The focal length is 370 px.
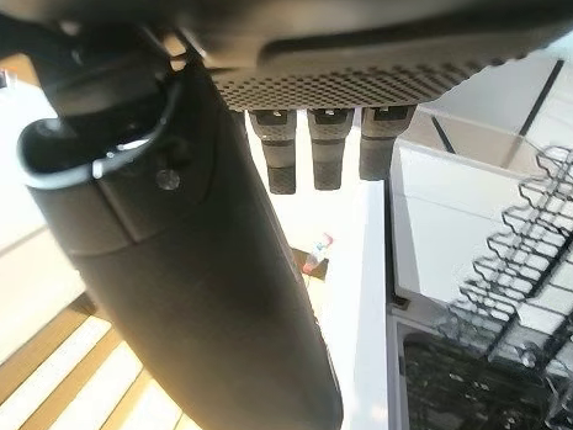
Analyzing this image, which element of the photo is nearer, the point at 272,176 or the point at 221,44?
the point at 221,44

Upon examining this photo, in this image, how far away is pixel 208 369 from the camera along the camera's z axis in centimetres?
7.1

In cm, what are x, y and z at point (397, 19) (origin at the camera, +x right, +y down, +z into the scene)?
(1.6, -2.7, 5.5)

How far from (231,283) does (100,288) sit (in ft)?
0.07

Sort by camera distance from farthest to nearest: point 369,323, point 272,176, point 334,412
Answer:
point 369,323
point 272,176
point 334,412

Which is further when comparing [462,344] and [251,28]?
[462,344]

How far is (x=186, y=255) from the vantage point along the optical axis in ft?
0.20

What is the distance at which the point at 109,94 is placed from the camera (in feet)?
0.18

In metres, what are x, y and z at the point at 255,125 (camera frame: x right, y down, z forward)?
(-0.010, -0.029, 0.125)

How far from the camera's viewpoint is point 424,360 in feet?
1.66

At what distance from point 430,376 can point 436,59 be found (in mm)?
536

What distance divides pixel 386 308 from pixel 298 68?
20.82 inches

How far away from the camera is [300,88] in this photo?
0.08m

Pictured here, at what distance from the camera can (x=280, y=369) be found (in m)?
0.07

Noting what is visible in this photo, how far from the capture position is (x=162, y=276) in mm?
62

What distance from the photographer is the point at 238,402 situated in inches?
2.95
